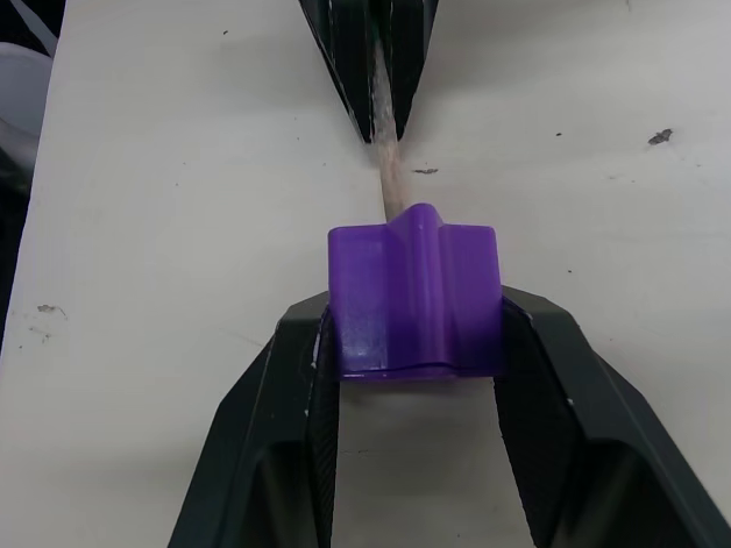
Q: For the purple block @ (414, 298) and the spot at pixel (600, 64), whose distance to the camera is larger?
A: spot at pixel (600, 64)
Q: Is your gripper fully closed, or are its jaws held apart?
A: Its jaws are held apart, with a purple object between them.
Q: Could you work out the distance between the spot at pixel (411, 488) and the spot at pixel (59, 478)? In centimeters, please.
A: 7.4
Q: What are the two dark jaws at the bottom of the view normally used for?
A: Gripping and holding objects
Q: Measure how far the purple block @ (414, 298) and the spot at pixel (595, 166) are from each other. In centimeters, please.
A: 6.8
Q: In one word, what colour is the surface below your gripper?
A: White
